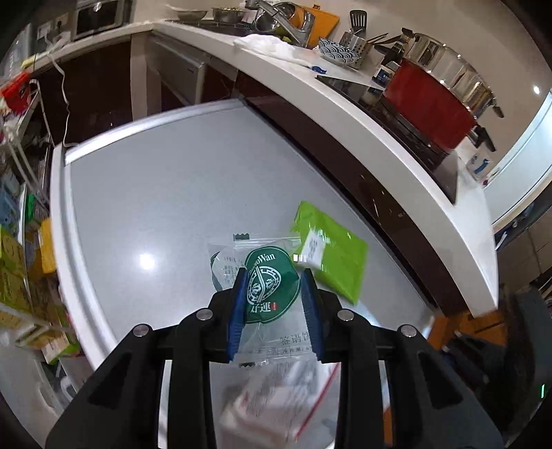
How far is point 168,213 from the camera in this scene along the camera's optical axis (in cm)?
21.6

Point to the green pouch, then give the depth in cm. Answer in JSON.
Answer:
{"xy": [338, 263], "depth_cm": 23.1}

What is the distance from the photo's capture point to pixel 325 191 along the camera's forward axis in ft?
1.018

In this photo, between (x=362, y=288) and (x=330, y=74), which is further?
(x=330, y=74)

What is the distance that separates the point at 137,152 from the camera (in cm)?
24.6

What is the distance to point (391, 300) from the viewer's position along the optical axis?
0.243 metres

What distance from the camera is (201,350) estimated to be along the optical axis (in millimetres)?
56

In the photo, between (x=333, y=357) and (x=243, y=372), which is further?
(x=243, y=372)

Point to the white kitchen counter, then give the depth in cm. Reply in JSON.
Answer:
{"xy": [380, 138], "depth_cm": 21.4}

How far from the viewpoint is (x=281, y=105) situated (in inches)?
12.04

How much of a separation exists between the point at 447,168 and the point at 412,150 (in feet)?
0.495

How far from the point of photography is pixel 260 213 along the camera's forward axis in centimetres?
25.5

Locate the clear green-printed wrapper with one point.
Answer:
[271, 283]

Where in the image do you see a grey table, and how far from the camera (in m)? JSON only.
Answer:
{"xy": [173, 193], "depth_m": 0.231}

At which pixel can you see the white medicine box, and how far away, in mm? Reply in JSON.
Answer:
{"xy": [273, 397], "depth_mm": 134}

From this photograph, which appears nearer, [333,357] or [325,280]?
[333,357]

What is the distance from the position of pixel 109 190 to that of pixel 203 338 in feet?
0.800

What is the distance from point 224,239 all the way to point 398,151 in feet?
0.771

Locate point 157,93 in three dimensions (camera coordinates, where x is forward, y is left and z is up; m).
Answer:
(0.906, 0.667, 0.760)

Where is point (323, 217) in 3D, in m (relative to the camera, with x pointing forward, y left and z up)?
(0.257, -0.062, 0.010)

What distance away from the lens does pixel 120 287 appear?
0.526 ft

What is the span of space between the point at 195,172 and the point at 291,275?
0.674ft
